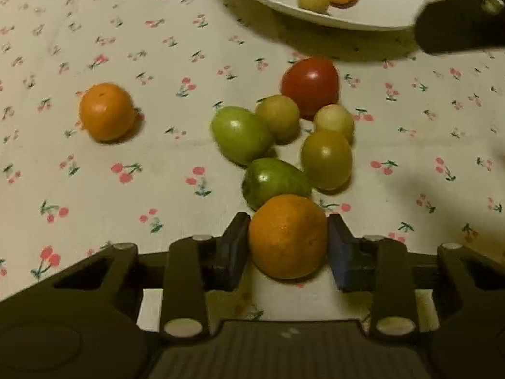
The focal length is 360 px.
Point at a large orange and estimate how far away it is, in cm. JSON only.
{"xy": [288, 237], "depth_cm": 13.4}
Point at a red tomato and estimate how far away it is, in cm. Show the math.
Location: (310, 85)
Opposite edges: (297, 62), (324, 106)
Apparent size = √((324 - 297)² + (106 - 62)²) = 52 px
Actual size ≈ 3.3 cm
Depth = focal length × actual size / apparent size = 360 × 3.3 / 52 = 22.8 cm
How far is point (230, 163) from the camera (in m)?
0.202
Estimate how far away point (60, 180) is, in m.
0.171
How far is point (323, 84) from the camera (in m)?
0.221
